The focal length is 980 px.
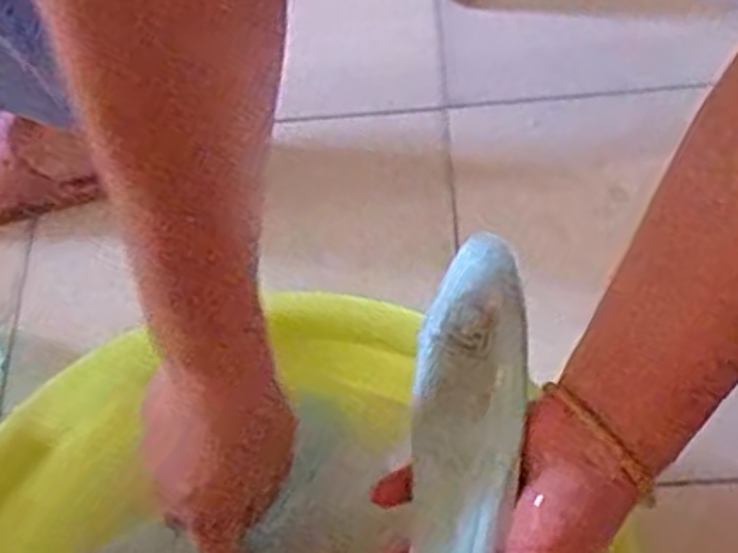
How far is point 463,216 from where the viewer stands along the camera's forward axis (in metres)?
0.681

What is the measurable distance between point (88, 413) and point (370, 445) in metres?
0.152

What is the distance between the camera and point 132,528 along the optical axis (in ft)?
1.698

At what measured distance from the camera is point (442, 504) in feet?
1.407

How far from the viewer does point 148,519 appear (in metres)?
0.521

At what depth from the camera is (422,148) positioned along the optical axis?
2.306 feet

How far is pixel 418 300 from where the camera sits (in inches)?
25.80

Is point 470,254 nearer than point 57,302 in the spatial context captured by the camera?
Yes

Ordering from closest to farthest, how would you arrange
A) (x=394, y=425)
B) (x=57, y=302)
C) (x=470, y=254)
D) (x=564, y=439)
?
(x=564, y=439), (x=470, y=254), (x=394, y=425), (x=57, y=302)

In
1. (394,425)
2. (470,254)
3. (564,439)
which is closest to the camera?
(564,439)

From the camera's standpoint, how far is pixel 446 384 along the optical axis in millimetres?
439

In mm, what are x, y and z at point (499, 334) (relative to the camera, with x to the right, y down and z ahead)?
(57, 26, 422)

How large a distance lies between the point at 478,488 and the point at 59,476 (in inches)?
9.09

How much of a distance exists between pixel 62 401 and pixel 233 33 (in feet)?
0.817

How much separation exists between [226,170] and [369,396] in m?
0.186

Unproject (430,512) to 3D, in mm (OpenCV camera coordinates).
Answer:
(28, 107, 435)

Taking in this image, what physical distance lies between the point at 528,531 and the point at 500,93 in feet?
1.384

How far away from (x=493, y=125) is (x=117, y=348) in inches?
12.52

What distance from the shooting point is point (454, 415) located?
430mm

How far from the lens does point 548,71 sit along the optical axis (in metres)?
0.724

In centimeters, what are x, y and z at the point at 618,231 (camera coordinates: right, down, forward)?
(16.8, -2.9, 64.8)

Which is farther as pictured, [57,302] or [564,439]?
[57,302]
